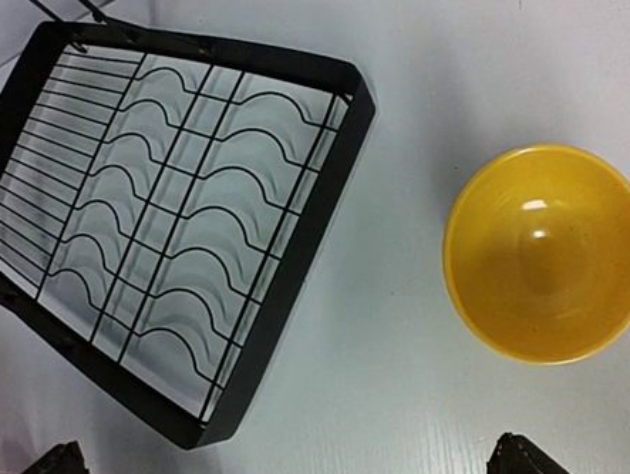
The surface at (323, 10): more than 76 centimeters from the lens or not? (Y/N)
N
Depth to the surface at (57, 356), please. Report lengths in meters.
The depth is 0.431 meters.
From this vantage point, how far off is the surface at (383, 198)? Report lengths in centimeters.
I'd say 36.5 centimeters.
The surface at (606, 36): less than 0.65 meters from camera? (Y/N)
Y
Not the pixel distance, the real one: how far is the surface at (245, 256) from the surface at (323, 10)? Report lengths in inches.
Roughly 9.4 inches in a straight line.
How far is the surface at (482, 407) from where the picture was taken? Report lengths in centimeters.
That's 31.0 centimeters.
